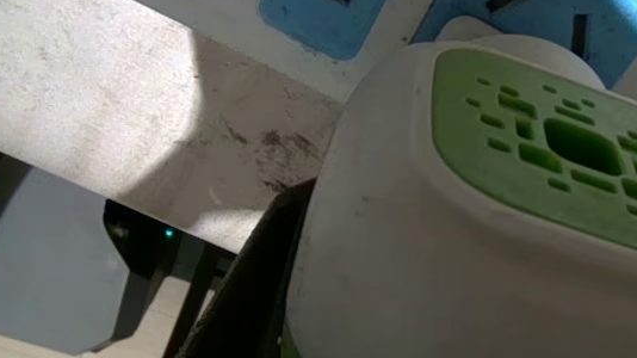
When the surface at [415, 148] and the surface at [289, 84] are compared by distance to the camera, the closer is the surface at [415, 148].
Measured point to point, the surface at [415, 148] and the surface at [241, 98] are 9.5 cm apart.
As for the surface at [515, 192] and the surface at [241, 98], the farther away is the surface at [241, 98].
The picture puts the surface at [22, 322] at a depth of 95.3 cm.
